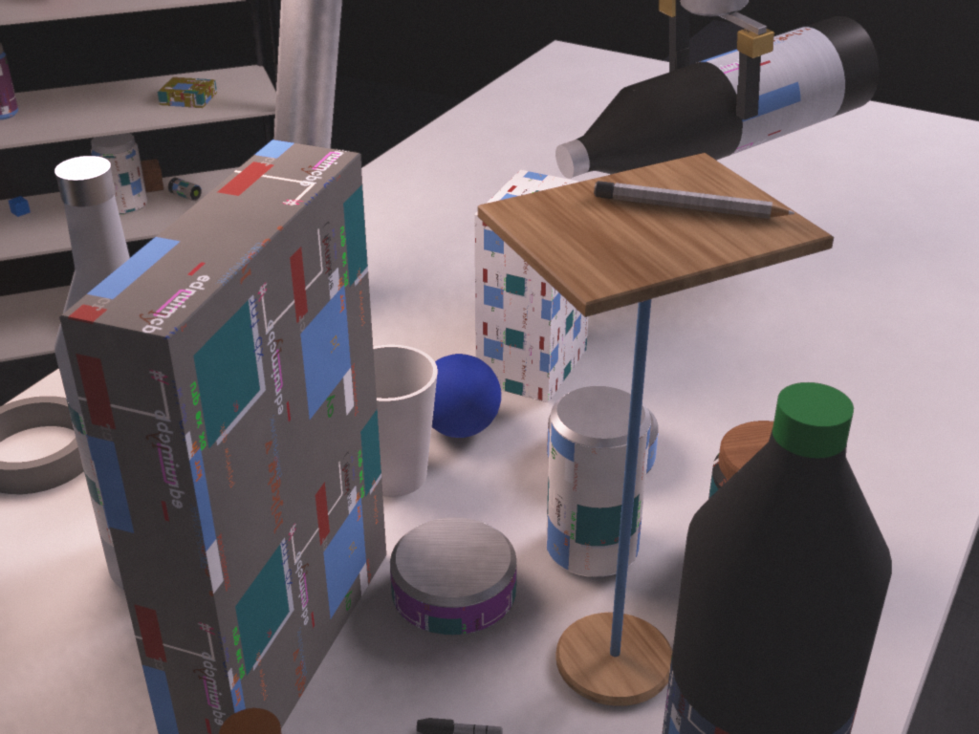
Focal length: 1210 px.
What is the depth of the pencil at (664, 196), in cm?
59.3
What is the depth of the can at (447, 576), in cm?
79.4
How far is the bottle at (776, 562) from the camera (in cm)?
50.0
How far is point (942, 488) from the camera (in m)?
0.922
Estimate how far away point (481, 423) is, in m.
0.946
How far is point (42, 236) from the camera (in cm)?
229.2
